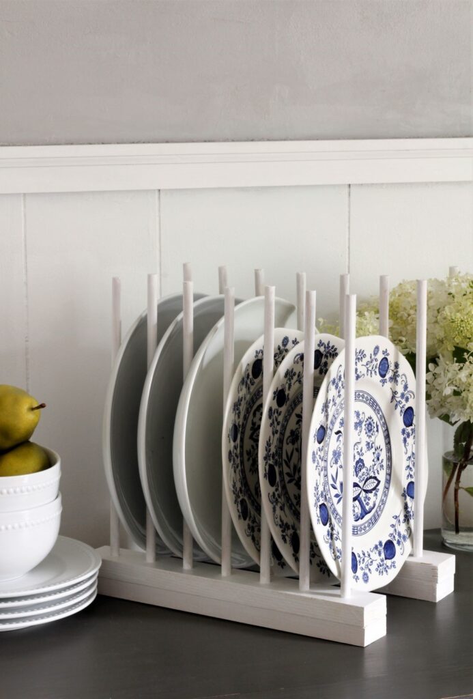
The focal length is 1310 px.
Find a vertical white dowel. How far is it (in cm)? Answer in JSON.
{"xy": [349, 448], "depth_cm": 127.8}
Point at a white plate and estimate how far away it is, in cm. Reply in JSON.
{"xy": [210, 424], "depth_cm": 135.8}
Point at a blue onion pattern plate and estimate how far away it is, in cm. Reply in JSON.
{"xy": [370, 464], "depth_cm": 135.9}
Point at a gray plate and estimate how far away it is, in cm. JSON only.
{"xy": [165, 419], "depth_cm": 137.3}
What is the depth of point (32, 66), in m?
1.425
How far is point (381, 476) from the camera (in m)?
1.375
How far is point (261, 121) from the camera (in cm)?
152.9
